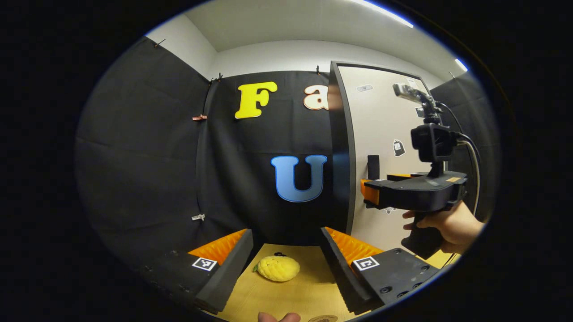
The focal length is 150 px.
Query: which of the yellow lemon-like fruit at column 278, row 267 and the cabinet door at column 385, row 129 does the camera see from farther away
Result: the yellow lemon-like fruit
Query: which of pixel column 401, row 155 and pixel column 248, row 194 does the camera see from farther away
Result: pixel column 248, row 194
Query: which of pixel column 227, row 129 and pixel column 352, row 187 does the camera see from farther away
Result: pixel column 227, row 129
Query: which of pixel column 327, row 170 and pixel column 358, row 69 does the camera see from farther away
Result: pixel column 327, row 170
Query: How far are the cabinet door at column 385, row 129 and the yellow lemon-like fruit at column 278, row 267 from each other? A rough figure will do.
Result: about 66 cm
